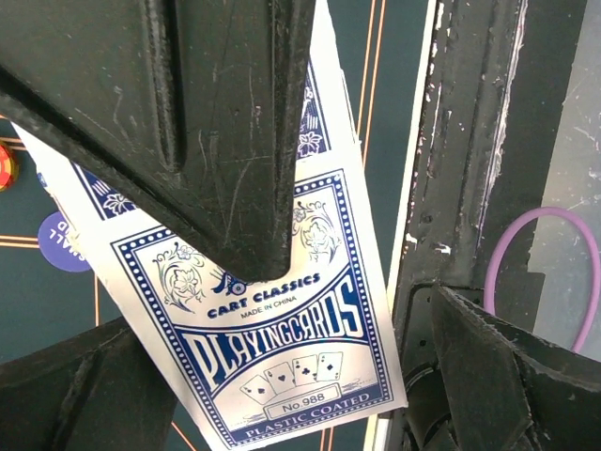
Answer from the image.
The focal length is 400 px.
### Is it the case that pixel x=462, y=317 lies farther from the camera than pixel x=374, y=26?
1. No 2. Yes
1

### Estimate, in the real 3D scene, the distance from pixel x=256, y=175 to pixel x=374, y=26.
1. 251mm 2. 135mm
1

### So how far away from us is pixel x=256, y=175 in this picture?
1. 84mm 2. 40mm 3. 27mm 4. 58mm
1

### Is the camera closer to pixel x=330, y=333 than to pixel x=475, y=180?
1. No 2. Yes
2

